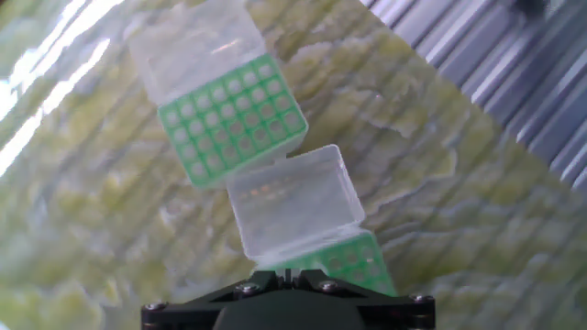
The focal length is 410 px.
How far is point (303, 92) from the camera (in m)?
0.54
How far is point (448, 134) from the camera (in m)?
0.54
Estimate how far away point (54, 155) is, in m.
0.52
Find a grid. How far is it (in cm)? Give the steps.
Position in the image: (231, 122)
Edge pixels: (176, 151), (290, 93)
Span in the image = √((290 − 176)² + (151 − 93)²) = 128 px
True span ≈ 12.2 cm
Depth = focal length × true span ÷ span in the image = 410 × 12.2 ÷ 128 = 39.1 cm
